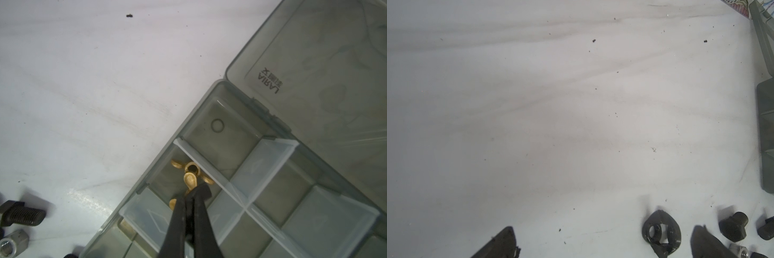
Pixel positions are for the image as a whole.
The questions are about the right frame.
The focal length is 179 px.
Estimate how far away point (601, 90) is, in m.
0.18
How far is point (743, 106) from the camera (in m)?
0.30
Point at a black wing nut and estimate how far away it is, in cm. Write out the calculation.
Position in the image: (661, 237)
Endpoints: (649, 244), (676, 222)
Size in pixels = √((676 - 649)² + (244 - 222)²) = 35 px
Real size ≈ 3.3 cm
Distance from the camera = focal length · real size / size in pixels = 179 · 3.3 / 35 = 16.9 cm
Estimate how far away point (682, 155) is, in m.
0.22
